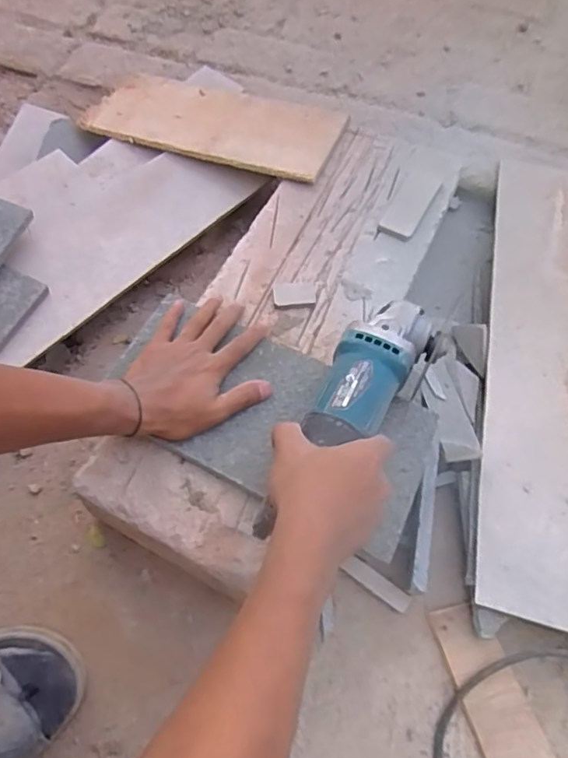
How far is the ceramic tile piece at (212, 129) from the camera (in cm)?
78.3
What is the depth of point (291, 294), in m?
0.605
